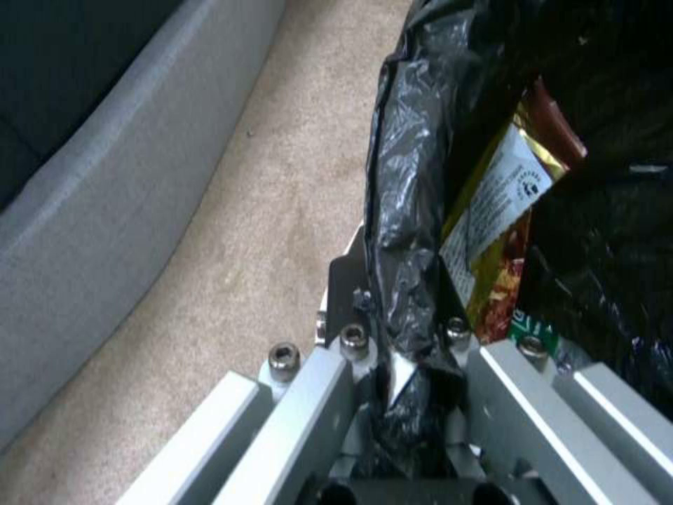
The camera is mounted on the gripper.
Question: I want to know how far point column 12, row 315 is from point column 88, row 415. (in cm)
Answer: Approx. 14.1 cm

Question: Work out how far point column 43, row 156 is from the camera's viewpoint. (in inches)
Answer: Approx. 14.4 in

